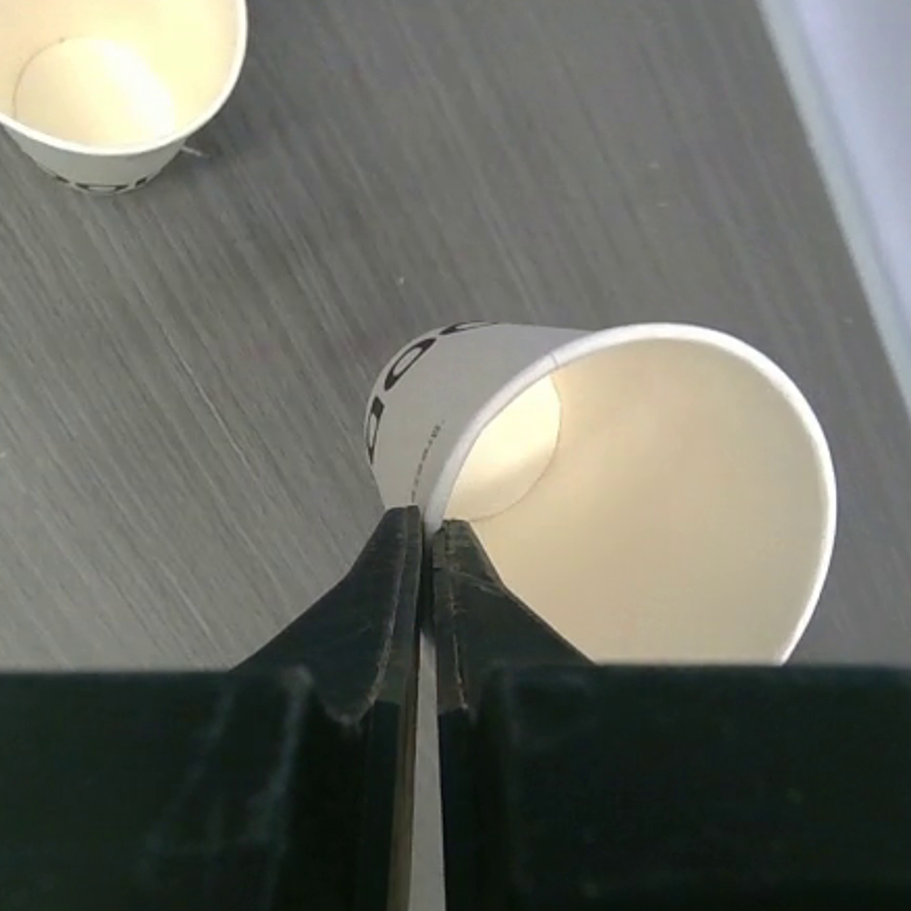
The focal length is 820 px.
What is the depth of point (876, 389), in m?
0.50
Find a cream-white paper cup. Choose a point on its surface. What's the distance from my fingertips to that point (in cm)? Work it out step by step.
Where the fingertips would meet: at (424, 536), depth: about 14.9 cm
Cream-white paper cup: at (637, 471), depth: about 20.2 cm
Ahead = object depth - fingertip depth = 20.2 - 14.9 = 5.3 cm
Right of the fingertips: about 5.2 cm
Down from the fingertips: about -1.0 cm
Total distance = sqrt(ahead^2 + right^2 + down^2) = sqrt(5.3^2 + 5.2^2 + (-1.0)^2) = 7.5 cm
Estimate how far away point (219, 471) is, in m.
0.35
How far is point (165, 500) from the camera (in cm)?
34.7
